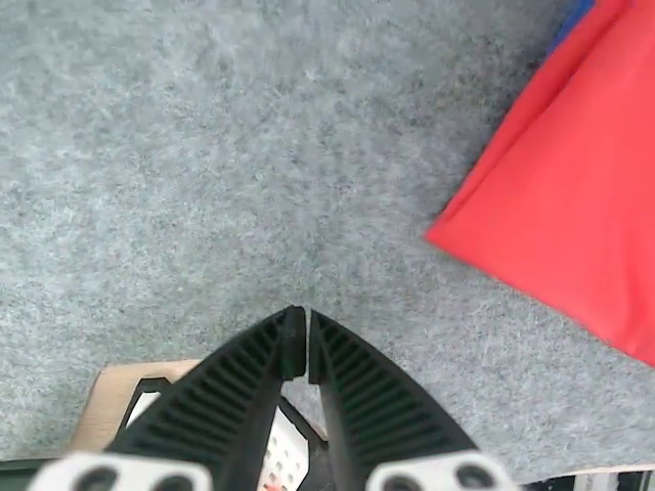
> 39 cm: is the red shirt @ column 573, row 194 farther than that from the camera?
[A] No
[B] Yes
A
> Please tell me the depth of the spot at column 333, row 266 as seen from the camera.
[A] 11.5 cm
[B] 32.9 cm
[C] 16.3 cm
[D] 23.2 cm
D
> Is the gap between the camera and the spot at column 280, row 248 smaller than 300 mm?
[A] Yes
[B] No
A
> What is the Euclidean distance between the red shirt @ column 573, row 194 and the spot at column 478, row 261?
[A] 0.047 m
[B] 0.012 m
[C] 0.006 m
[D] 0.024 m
A
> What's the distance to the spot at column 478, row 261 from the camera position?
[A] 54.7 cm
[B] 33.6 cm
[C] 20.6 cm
C
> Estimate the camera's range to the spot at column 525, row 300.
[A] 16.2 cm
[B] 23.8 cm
B
